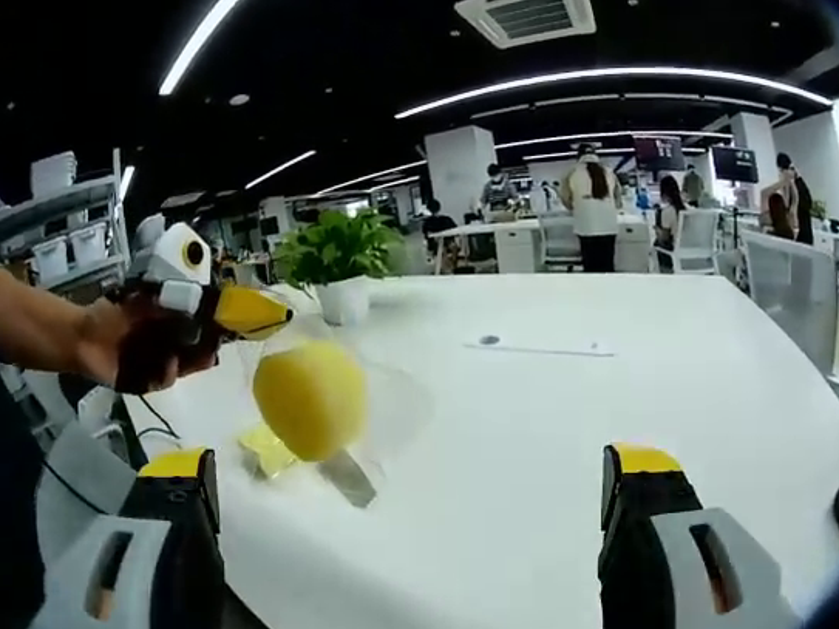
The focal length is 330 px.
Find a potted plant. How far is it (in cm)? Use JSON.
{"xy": [331, 257], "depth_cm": 79.6}
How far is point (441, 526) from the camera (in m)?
0.258
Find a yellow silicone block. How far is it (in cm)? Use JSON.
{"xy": [309, 388], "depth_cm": 17.1}
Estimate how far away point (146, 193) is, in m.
3.765
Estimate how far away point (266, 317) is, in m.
0.199
